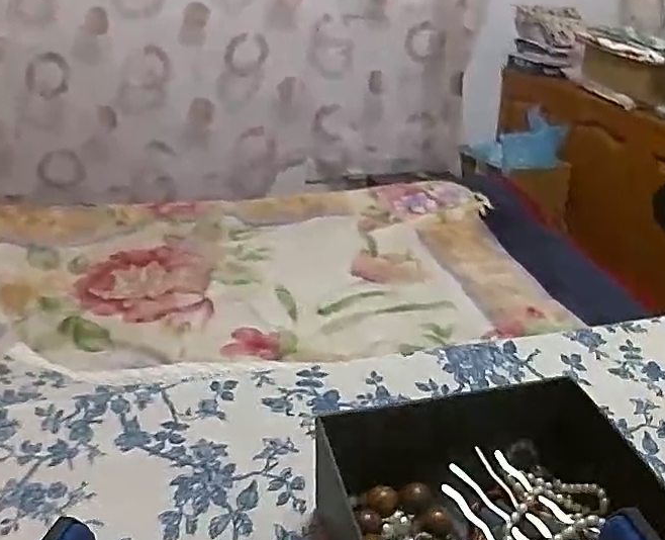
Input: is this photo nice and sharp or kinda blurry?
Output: it's kinda soft and smeary, especially toward the background.
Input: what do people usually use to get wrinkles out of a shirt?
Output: an iron or a steamer
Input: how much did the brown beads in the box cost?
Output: i can't tell the price of the beads from a photo.
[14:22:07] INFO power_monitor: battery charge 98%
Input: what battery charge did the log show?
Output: 98%
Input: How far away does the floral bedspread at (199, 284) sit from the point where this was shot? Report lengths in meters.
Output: Estimated at 1.1 meters.
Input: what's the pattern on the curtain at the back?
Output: it has ring shapes and darker blotches scattered over a pale pinkish background.
